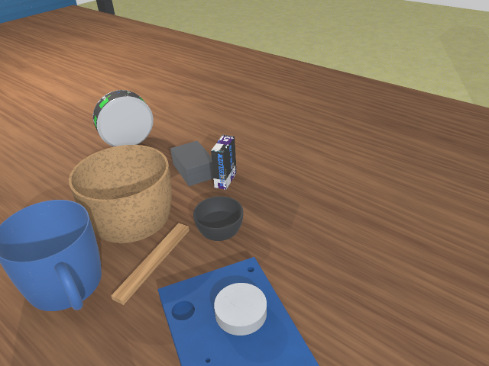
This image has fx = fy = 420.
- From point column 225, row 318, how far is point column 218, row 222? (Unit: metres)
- 0.16m.
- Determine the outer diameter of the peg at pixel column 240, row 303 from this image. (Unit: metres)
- 0.05m.
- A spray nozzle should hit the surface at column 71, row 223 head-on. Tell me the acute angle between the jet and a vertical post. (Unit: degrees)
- 87°.
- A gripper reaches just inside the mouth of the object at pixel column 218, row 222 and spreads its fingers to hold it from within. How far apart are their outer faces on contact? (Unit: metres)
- 0.06m.
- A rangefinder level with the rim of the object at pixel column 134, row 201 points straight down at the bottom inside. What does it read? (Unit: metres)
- 0.07m.
